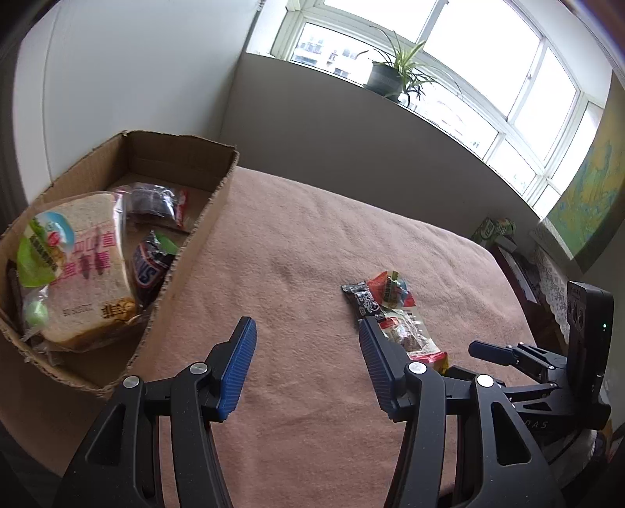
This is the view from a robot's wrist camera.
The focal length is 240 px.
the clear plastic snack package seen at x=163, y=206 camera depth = 19cm
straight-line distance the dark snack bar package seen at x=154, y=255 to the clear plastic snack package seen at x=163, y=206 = 9cm
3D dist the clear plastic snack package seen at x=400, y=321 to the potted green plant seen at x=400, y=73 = 66cm
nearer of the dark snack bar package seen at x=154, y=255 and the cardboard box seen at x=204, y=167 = the dark snack bar package
